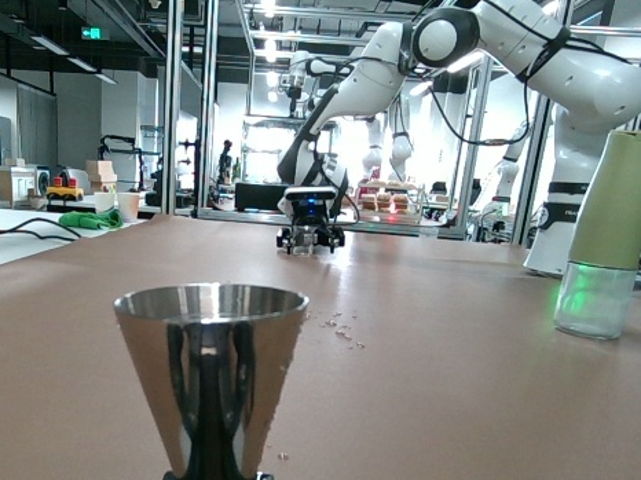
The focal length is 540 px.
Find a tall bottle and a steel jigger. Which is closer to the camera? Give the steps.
Tall bottle: at (610, 206), depth ~ 58.8 cm
Steel jigger: at (211, 369), depth ~ 11.1 cm
Comparison: 11.1 < 58.8
Closer: steel jigger
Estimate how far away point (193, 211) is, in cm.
236.9
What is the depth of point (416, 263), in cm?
115.3
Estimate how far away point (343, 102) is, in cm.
114.3
